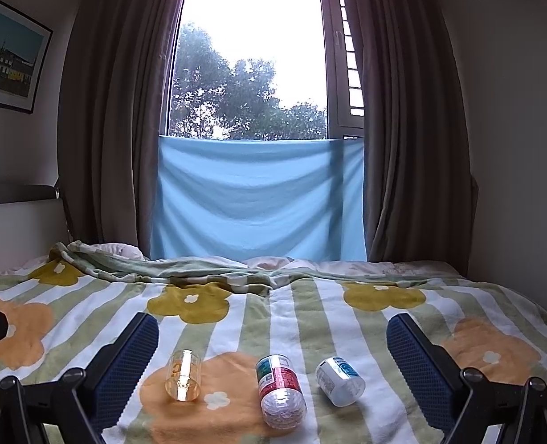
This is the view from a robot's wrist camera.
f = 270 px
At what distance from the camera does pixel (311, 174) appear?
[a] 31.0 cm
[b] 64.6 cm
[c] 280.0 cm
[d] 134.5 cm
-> [d]
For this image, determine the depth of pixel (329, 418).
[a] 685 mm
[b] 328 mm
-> [b]
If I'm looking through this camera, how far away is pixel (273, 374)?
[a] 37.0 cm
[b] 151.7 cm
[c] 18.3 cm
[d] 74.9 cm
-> [a]
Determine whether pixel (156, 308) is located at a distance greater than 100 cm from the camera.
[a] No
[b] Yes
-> [a]
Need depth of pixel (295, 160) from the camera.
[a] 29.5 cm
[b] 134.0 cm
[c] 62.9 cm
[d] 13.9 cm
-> [b]
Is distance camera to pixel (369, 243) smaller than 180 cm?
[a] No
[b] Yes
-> [b]
